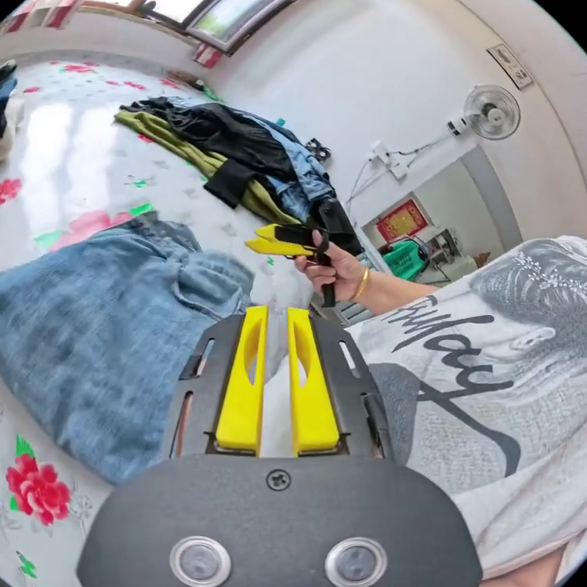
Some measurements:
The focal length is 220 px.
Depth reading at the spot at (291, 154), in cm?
74.9
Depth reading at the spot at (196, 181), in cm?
62.4
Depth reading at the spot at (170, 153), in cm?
60.9
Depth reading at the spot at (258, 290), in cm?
54.8
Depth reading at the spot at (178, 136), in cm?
64.3
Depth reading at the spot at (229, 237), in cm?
58.5
